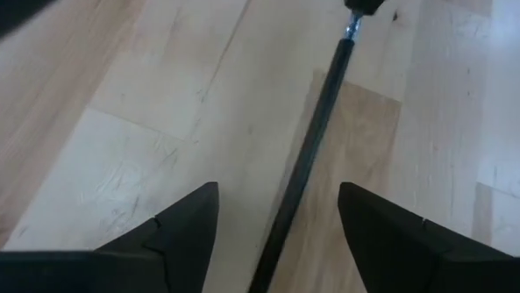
The axial distance from the jaws to the brush handle at (313, 147) is 2.3 cm.
